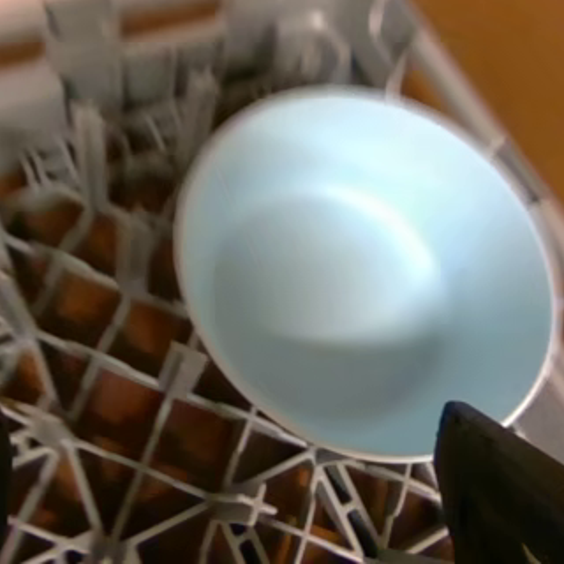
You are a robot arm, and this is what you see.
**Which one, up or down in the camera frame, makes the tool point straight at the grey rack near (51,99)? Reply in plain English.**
The answer is up.

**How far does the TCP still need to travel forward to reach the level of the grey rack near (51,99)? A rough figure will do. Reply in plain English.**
I'd say 0.22 metres.

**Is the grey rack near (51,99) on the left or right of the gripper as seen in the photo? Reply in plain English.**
That's left.

